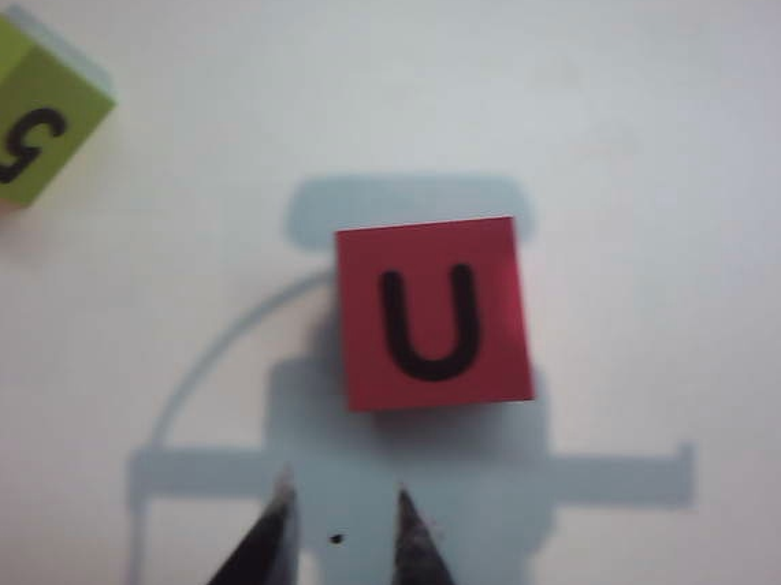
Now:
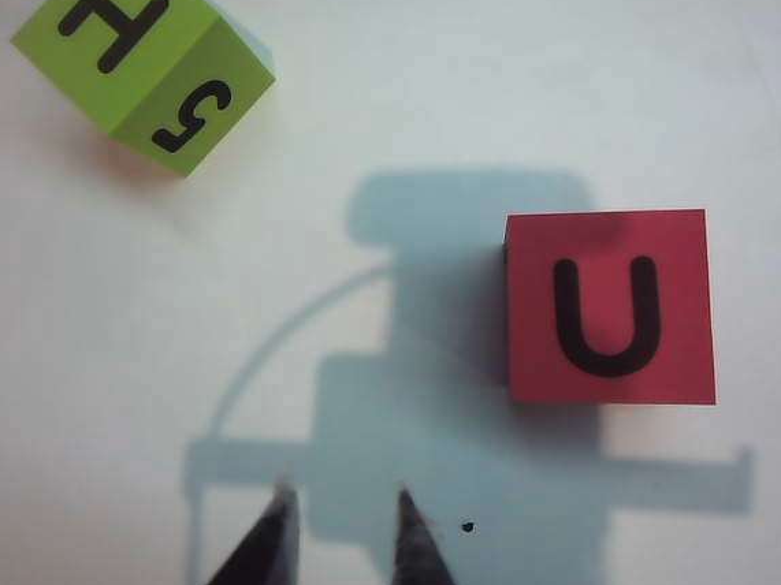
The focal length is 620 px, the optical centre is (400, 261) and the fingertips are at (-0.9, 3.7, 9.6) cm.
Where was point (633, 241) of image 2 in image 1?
[451, 250]
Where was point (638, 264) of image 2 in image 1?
[457, 272]
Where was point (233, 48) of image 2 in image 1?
[58, 75]
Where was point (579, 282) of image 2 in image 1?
[405, 293]
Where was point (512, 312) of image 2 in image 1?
[344, 326]
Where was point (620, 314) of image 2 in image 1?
[443, 321]
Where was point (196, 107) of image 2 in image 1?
[25, 136]
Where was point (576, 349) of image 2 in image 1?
[407, 357]
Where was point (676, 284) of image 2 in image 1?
[491, 289]
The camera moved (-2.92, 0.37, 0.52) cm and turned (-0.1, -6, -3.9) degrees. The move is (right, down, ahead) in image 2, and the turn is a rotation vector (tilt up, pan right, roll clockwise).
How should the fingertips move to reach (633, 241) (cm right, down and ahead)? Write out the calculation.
In image 1: (451, 250)
Lens distortion: small
Corrected for the turn = (451, 250) rotated by (0.1, 6, 3.9) degrees = (518, 255)
Parallax in x = 518 - 633 = -115 px
Pixels from centre = 518 - 400 = 118 px
Depth = (focal length × move right - pixels from centre × move ahead) / parallax = (620 × (-2.92) - 118 × 0.52) / (-115) = (-1810.4 - 61.36) / (-115) = -1871.76 / (-115) = 16.3 cm
Right of the camera = (x - centre x) × depth / focal length = (633 - 400) × 16.3 / 620 = 6.1 cm
Down from the camera = (y - centre y) × depth / focal length = (241 - 261) × 16.3 / 620 = -0.5 cm
Offset = (right, down, depth) - fingertips = (6.1, -0.5, 16.3) - (-0.9, 3.7, 9.6) = (7.0, -4.2, 6.7) cm
Between the fingers? no
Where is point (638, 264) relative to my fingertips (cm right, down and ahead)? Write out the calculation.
In image 1: (457, 272)
Lens distortion: small
Corrected for the turn = (457, 272) rotated by (0.1, 6, 3.9) degrees = (522, 277)
Parallax in x = 522 - 638 = -116 px
Pixels from centre = 522 - 400 = 122 px
Depth = (focal length × move right - pixels from centre × move ahead) / parallax = (620 × (-2.92) - 122 × 0.52) / (-116) = (-1810.4 - 63.44) / (-116) = -1873.84 / (-116) = 16.2 cm
Right of the camera = (x - centre x) × depth / focal length = (638 - 400) × 16.2 / 620 = 6.2 cm
Down from the camera = (y - centre y) × depth / focal length = (264 - 261) × 16.2 / 620 = 0.1 cm
Offset = (right, down, depth) - fingertips = (6.2, 0.1, 16.2) - (-0.9, 3.7, 9.6) = (7.1, -3.6, 6.6) cm
Between the fingers? no
